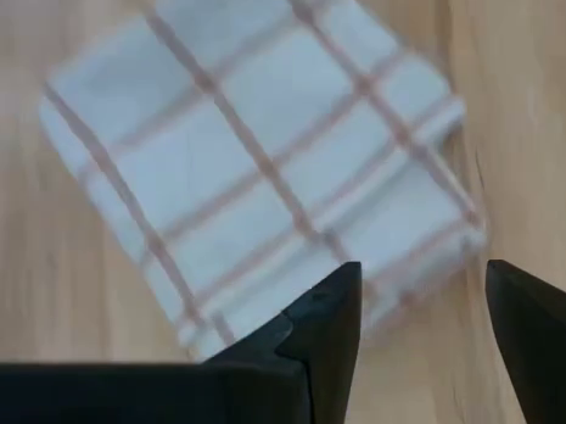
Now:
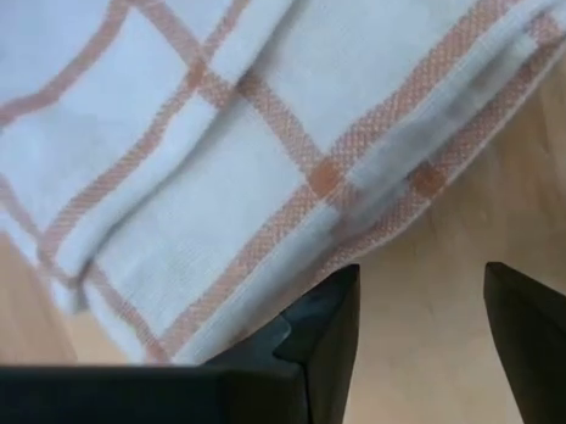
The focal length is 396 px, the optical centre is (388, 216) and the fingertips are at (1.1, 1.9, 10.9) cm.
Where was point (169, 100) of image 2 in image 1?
[282, 232]
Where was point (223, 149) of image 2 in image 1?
[301, 268]
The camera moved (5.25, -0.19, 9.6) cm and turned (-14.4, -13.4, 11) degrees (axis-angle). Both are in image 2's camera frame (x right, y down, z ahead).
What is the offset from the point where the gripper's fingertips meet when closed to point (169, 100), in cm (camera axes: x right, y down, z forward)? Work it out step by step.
In image 1: (282, 232)
Lens distortion: small
Corrected for the turn = (282, 232) rotated by (14.4, 13.4, -11) degrees = (371, 144)
Shift in x = 371 - 169 = 202 px
Pixels from centre = 371 - 388 = -17 px
Depth = (focal length · move right - pixels from centre · move ahead) / shift = (396 · 5.25 - (-17) · 9.6) / 202 = (2079 - (-163.2)) / 202 = 2242.2 / 202 = 11.1 cm
Right of the camera = (x - centre x) · depth / focal length = (169 - 388) · 11.1 / 396 = -6.1 cm
Down from the camera = (y - centre y) · depth / focal length = (100 - 216) · 11.1 / 396 = -3.3 cm
From the fingertips = (right, down, depth) - fingertips = (-6.1, -3.3, 11.1) - (1.1, 1.9, 10.9) = (-7.2, -5.2, 0.2) cm
Between the fingers? no
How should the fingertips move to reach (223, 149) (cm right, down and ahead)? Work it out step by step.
In image 1: (301, 268)
Lens distortion: small
Corrected for the turn = (301, 268) rotated by (14.4, 13.4, -11) degrees = (397, 175)
Shift in x = 397 - 223 = 174 px
Pixels from centre = 397 - 388 = 9 px
Depth = (focal length · move right - pixels from centre · move ahead) / shift = (396 · 5.25 - 9 · 9.6) / 174 = (2079 - 86.4) / 174 = 1992.6 / 174 = 11.5 cm
Right of the camera = (x - centre x) · depth / focal length = (223 - 388) · 11.5 / 396 = -4.8 cm
Down from the camera = (y - centre y) · depth / focal length = (149 - 216) · 11.5 / 396 = -1.9 cm
From the fingertips = (right, down, depth) - fingertips = (-4.8, -1.9, 11.5) - (1.1, 1.9, 10.9) = (-5.9, -3.8, 0.6) cm
Between the fingers? no
